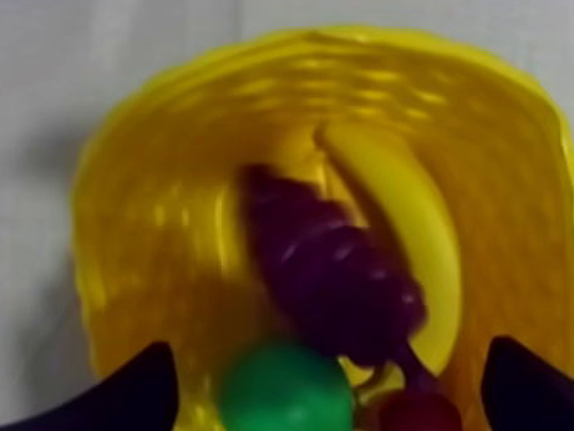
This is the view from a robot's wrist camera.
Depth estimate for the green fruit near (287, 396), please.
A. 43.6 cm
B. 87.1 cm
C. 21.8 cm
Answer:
C. 21.8 cm
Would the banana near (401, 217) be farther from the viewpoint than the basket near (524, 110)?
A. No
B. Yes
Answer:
B. Yes
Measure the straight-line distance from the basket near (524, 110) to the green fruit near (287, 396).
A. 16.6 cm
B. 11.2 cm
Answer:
A. 16.6 cm
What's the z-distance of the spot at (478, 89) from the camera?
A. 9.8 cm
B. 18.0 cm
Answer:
B. 18.0 cm
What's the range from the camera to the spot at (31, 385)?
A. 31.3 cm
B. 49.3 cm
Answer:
A. 31.3 cm
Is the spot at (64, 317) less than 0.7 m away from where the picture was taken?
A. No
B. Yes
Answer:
B. Yes
